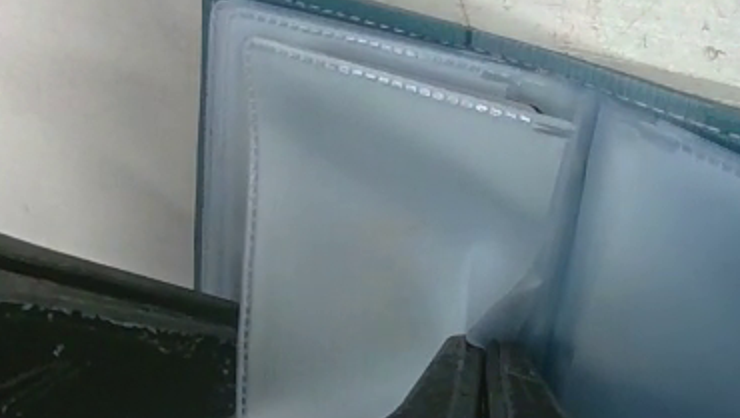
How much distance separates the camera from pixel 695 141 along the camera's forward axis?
4.64 inches

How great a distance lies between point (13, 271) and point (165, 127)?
2.37 inches

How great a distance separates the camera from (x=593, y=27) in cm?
12.8

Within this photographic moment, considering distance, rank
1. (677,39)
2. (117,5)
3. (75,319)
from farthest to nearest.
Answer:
(117,5) → (75,319) → (677,39)

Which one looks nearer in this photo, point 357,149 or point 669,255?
point 669,255

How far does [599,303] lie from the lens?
13.1 centimetres

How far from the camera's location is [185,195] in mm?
199

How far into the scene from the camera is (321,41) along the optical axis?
151mm

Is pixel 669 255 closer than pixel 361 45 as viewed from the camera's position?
Yes

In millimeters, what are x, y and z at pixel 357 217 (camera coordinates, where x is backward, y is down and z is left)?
(-152, 2, 2)

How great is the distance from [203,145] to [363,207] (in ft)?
0.150

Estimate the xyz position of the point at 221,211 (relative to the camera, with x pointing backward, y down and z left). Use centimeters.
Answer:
(-17.4, 0.1, 2.8)

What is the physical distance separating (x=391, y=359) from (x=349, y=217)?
0.026 meters

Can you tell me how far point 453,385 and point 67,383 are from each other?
0.217 ft

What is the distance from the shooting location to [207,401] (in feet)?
0.519

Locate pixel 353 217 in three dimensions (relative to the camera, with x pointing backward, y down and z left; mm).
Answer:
(-153, 2, 2)

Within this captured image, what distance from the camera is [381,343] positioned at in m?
0.155

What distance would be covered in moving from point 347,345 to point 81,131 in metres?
0.097

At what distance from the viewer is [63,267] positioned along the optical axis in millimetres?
149

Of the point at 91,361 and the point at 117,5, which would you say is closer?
the point at 91,361

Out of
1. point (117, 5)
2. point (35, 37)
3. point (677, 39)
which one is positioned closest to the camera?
point (677, 39)

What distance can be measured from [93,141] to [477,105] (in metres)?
0.116

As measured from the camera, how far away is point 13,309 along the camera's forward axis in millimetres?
137
